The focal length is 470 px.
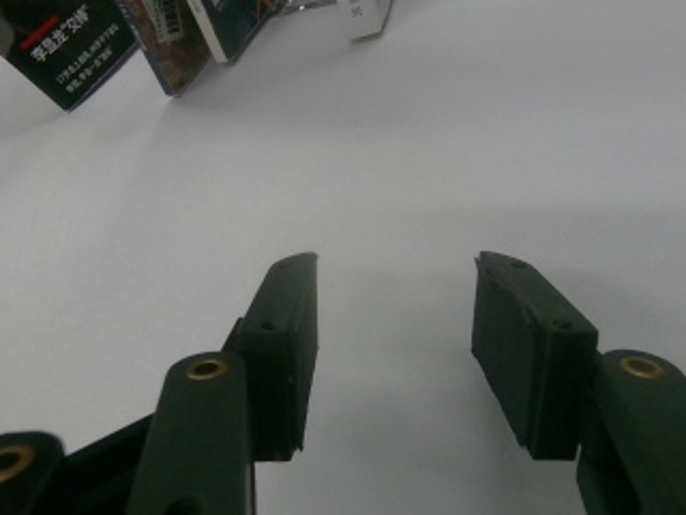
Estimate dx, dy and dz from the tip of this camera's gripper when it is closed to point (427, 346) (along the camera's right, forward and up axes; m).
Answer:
(0.010, 0.008, -0.016)

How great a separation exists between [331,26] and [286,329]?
22.1cm

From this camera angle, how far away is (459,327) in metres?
0.120

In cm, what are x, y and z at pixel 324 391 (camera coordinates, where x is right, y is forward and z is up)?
(-0.5, 12.2, -3.5)

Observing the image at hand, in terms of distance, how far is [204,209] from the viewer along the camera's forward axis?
0.615ft

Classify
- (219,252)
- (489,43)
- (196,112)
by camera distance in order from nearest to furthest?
(219,252) → (489,43) → (196,112)

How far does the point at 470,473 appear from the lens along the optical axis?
0.099 metres

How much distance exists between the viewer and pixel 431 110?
0.583 feet

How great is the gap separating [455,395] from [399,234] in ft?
0.178

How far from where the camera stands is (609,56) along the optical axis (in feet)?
0.533

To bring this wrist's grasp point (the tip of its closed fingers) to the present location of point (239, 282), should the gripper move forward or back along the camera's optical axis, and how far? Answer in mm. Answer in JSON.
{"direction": "forward", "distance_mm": 44}

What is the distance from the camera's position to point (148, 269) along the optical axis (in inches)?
6.93

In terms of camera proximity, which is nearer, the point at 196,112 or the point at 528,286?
the point at 528,286

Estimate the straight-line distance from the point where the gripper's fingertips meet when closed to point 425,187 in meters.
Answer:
0.054

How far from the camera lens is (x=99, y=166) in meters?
0.238

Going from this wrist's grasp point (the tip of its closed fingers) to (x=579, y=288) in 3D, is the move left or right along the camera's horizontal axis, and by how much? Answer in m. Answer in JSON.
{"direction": "right", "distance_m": 0.048}

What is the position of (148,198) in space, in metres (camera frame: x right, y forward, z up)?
(-0.084, 0.205, 0.026)

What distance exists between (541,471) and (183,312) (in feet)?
0.379

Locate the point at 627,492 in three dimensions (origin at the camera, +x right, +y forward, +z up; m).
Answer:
(0.038, 0.061, -0.031)

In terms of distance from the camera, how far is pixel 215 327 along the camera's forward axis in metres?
0.148

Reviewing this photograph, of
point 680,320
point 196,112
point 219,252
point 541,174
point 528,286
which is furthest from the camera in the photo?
point 196,112

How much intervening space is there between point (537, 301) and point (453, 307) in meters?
0.049

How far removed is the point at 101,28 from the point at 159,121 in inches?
3.90

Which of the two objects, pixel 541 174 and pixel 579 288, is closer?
pixel 579 288

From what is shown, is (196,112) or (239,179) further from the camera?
(196,112)

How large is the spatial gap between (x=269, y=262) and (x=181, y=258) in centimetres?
3.9

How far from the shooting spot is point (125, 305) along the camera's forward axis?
168 millimetres
